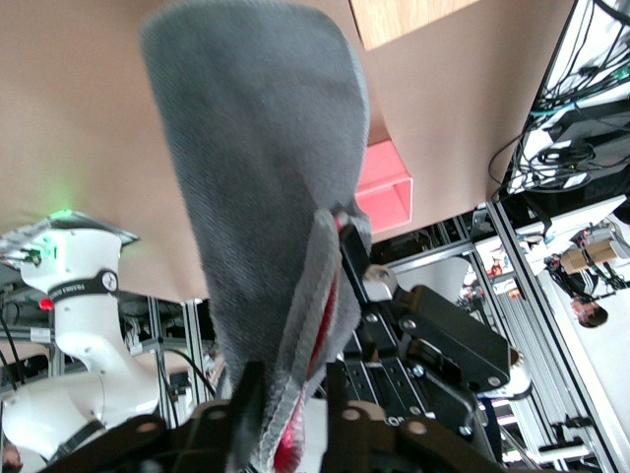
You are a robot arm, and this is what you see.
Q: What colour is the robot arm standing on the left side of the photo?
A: The robot arm on the left is mostly white.
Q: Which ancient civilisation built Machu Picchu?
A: Machu Picchu was built by the Inca in the 15th century, so it is not truly ancient.
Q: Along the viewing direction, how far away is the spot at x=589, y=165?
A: approximately 108.0 cm
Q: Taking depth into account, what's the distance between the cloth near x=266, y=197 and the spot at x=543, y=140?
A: approximately 103.7 cm
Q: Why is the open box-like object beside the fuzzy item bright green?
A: It isn't green; the open box-like object is pink.
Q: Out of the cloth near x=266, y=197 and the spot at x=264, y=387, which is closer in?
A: the spot at x=264, y=387
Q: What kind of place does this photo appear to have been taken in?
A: A robotics lab or workshop
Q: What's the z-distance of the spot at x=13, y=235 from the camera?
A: approximately 75.5 cm
